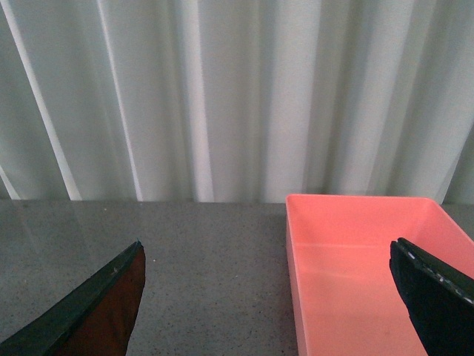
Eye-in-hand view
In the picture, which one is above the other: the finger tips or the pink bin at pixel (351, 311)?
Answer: The finger tips appear above the pink bin at pixel (351, 311) in the picture.
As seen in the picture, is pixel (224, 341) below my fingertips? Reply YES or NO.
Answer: YES.
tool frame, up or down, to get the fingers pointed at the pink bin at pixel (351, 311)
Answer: It's down in the gripper's frame.
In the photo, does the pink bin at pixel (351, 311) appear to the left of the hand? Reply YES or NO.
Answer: NO.
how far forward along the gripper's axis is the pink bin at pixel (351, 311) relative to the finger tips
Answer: 19.2 cm from the fingertips.
